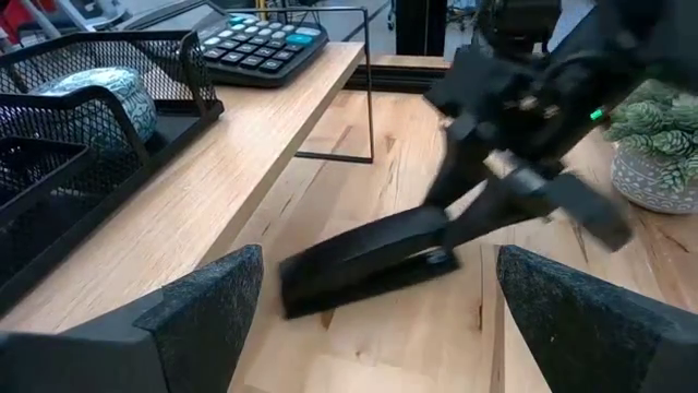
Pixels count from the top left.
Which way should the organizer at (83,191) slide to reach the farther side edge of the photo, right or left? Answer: right
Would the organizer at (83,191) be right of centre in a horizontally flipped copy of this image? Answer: yes
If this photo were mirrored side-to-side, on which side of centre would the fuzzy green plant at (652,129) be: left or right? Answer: left
